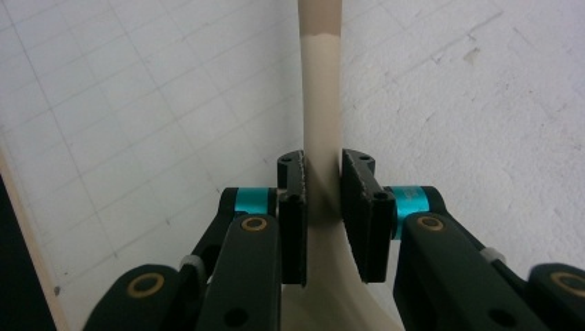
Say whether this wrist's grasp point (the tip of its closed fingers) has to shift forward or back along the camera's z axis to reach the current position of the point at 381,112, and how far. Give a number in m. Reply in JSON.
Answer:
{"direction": "forward", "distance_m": 0.024}

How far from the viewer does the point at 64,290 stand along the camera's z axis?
0.387 feet

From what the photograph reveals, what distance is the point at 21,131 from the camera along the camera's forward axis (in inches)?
5.47

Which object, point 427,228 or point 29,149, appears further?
point 29,149

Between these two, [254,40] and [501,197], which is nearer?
[501,197]

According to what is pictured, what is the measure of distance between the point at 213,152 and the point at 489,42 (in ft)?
0.47

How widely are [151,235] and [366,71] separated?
121 mm

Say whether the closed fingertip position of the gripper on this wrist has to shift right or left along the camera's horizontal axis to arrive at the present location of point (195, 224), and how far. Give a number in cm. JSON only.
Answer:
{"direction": "left", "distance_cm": 4.9}

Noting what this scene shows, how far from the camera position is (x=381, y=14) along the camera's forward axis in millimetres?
153

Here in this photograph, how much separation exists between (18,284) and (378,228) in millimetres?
142

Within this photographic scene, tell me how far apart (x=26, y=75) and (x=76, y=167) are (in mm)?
60

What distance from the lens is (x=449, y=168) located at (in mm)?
127

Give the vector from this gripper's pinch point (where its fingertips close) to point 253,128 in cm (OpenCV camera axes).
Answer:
(-2.6, -2.3, 2.3)

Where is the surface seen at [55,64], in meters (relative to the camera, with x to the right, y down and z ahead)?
(-0.119, -0.051, 0.149)

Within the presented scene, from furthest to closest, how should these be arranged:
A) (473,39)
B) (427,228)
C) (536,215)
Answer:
(473,39), (536,215), (427,228)

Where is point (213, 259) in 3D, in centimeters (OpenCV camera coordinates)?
(-1.9, 2.2, 7.0)

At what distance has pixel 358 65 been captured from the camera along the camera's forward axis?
144 millimetres

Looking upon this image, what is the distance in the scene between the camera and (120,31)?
154 millimetres

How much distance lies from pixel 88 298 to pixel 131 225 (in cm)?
3.1

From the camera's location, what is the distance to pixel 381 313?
92mm

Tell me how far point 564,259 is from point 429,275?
10.2 cm

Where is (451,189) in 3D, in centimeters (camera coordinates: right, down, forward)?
(6.7, 1.0, 12.5)

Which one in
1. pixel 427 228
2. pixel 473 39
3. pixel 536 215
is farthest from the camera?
pixel 473 39

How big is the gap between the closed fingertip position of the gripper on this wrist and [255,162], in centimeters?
3.2

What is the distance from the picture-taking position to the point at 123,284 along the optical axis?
0.05 meters

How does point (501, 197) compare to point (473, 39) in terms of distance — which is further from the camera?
point (473, 39)

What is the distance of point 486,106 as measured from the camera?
13.6cm
